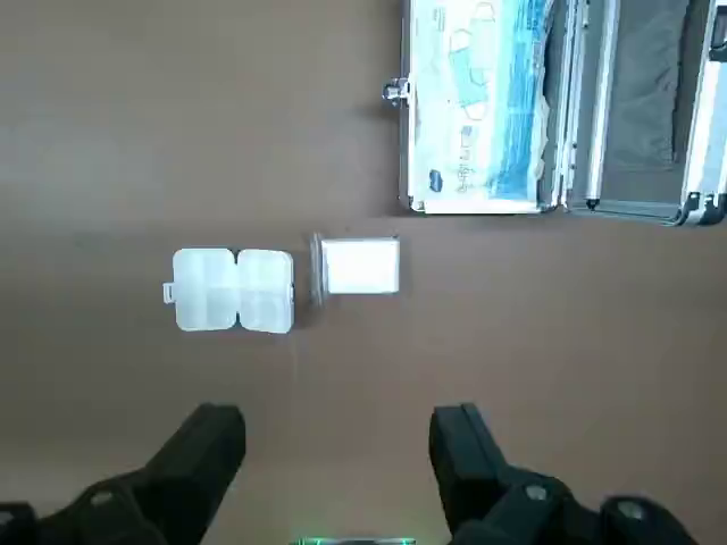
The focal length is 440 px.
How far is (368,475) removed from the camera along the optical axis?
65.5cm

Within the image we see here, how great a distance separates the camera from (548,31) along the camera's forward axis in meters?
0.452

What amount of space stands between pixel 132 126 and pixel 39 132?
117 millimetres

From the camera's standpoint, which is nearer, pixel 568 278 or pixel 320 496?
pixel 568 278

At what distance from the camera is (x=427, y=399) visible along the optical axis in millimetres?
632

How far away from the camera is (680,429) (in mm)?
651

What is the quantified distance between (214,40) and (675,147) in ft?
1.650

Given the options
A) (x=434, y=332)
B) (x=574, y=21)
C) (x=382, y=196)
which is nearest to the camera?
(x=574, y=21)

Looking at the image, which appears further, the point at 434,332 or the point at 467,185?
the point at 434,332

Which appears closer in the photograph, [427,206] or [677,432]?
[427,206]

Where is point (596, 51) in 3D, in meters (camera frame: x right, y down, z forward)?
(0.224, -0.220, 0.424)

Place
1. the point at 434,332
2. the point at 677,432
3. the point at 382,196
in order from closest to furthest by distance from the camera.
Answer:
1. the point at 382,196
2. the point at 434,332
3. the point at 677,432

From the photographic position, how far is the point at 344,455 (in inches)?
25.51

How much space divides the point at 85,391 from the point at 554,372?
0.670m

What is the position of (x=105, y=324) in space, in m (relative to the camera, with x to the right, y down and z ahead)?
(-0.360, 0.065, 0.600)

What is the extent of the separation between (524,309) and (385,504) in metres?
0.362

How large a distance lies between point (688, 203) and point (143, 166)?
57.8 cm

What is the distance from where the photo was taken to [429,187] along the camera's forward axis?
18.99 inches

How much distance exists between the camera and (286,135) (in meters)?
0.554

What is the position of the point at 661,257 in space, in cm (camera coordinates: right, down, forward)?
(40.3, -2.7, 59.6)

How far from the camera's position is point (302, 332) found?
0.608m

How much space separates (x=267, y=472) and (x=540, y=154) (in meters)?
0.570

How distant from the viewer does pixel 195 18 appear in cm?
52.4
